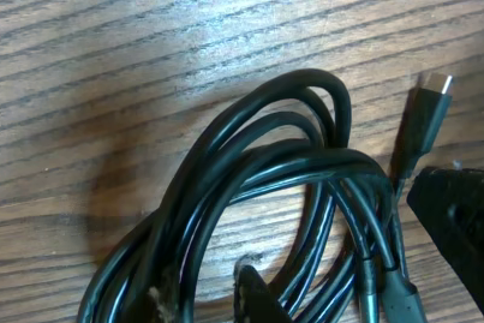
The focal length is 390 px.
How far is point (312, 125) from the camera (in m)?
0.140
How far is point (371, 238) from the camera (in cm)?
15.2
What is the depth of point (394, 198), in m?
0.152
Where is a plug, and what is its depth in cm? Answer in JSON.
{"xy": [400, 299], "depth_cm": 15.5}
